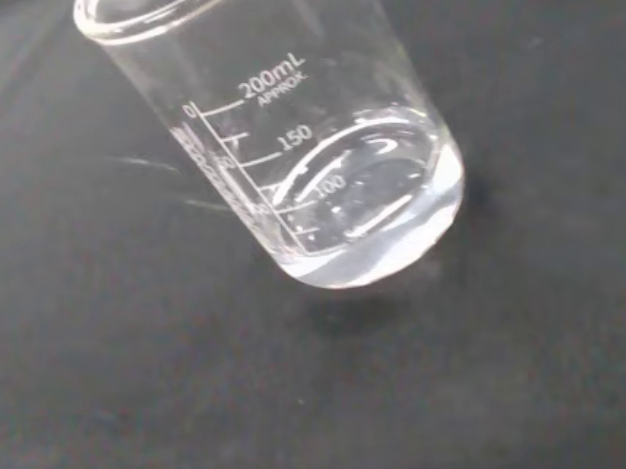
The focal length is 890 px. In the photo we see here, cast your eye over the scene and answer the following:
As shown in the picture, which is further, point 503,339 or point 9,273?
point 9,273

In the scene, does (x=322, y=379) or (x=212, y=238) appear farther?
(x=212, y=238)

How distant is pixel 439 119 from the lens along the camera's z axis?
25.4 cm

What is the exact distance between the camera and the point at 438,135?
24.9cm

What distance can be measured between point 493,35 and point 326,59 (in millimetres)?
105

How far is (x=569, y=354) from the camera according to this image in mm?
201

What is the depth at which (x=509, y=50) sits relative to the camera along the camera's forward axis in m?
0.289

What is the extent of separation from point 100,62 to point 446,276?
0.277 m

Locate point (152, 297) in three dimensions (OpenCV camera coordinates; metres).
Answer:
(-0.052, 0.020, 0.294)

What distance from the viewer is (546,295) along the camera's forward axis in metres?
0.215

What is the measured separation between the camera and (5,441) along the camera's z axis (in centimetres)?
28.2

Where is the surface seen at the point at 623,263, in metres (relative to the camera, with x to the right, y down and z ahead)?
(0.073, 0.007, 0.210)

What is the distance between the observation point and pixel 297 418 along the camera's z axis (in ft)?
0.749

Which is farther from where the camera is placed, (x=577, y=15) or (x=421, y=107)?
(x=577, y=15)

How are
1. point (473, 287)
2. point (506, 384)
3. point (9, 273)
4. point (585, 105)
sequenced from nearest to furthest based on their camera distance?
point (506, 384) → point (473, 287) → point (585, 105) → point (9, 273)

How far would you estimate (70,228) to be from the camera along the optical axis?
13.82 inches

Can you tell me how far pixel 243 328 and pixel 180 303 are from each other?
0.033m

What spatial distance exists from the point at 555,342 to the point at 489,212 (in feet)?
0.164

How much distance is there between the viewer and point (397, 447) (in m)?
0.208

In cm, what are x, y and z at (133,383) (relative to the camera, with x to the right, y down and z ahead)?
(-5.3, 4.4, 27.0)

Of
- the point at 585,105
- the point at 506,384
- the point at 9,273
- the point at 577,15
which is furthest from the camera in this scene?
the point at 9,273

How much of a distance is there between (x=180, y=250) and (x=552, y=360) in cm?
14.4

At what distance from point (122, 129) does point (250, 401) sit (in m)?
0.185
